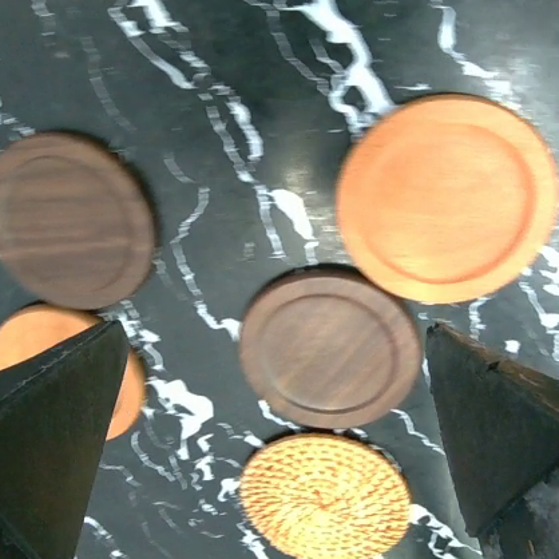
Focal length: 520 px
### How far ahead of your fingertips is the woven coaster located at (325, 499), counting only the way the gripper faces? Answer in a sentence.
Along the tool axis, the woven coaster located at (325, 499) sits beyond the tool tip by 0.9 cm.

### Tell me the sideways offset of the woven coaster located at (325, 499) relative to the end effector. Answer in a sentence.
Compared with the fingertips, the woven coaster located at (325, 499) sits off to the side by 2.9 cm right.

